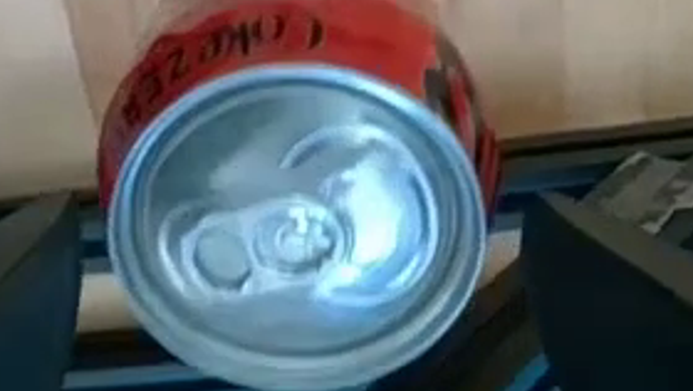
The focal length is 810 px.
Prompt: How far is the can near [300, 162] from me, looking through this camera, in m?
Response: ~0.115 m

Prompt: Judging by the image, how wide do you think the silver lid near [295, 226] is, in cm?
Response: ~5.5 cm

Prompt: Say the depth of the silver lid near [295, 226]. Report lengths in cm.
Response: ~11.6 cm

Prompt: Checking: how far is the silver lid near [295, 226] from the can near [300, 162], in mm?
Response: ~10 mm

